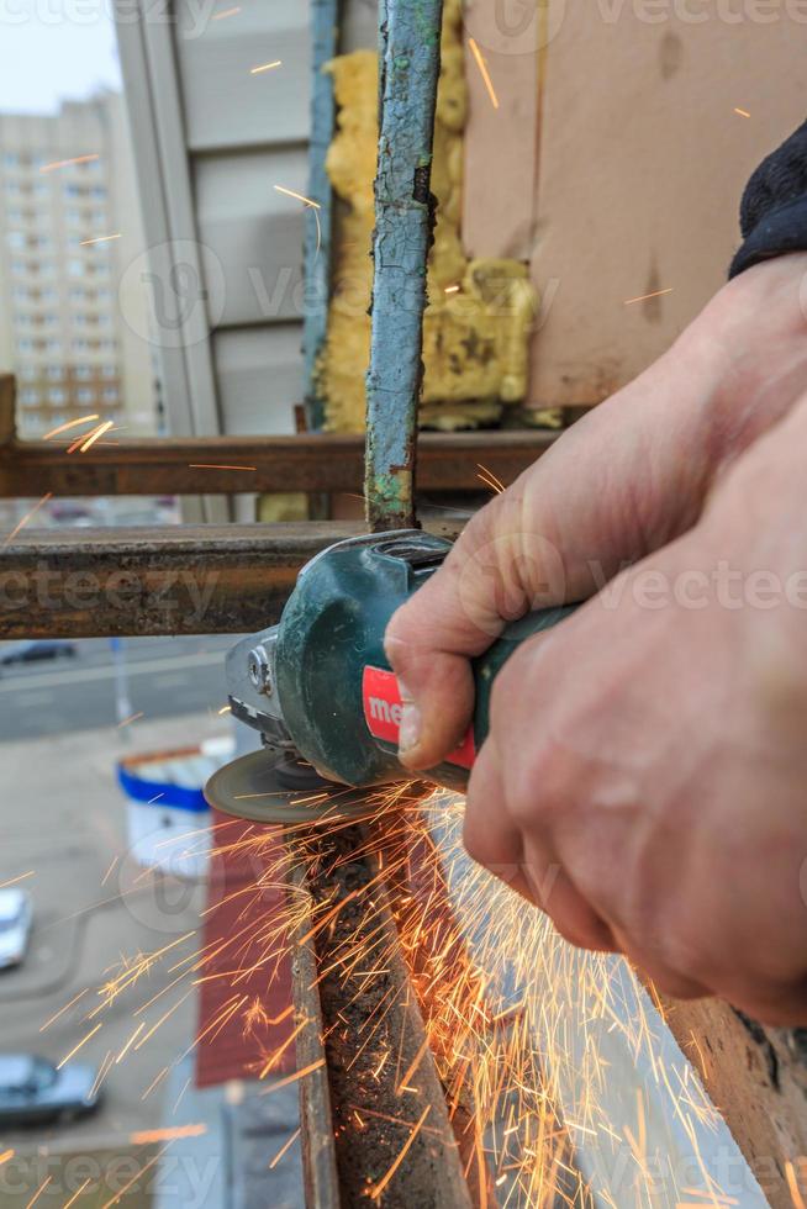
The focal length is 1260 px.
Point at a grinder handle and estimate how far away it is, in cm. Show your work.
Pixel: (501, 658)
Edges: (474, 744), (559, 605)
Span in pixels = sqrt((559 - 474)^2 + (744 - 605)^2) = 163 px
Real span: about 5.1 cm
Depth = focal length * real span / span in pixels = 1260 * 5.1 / 163 = 39.4 cm
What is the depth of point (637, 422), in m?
0.400
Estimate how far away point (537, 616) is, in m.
0.389
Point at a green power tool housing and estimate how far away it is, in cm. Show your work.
Pixel: (349, 665)
Edges: (216, 803), (451, 547)
Span in pixels = sqrt((451 - 216)^2 + (803 - 547)^2) = 348 px
Real span: about 12.8 cm
Depth = focal length * real span / span in pixels = 1260 * 12.8 / 348 = 46.3 cm
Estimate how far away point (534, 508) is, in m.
0.398
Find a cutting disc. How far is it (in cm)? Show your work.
Pixel: (281, 791)
Edges: (207, 782), (367, 803)
Span in pixels = sqrt((367 - 207)^2 + (803 - 782)^2) = 161 px
Real span: about 6.8 cm
Depth = focal length * real span / span in pixels = 1260 * 6.8 / 161 = 53.2 cm
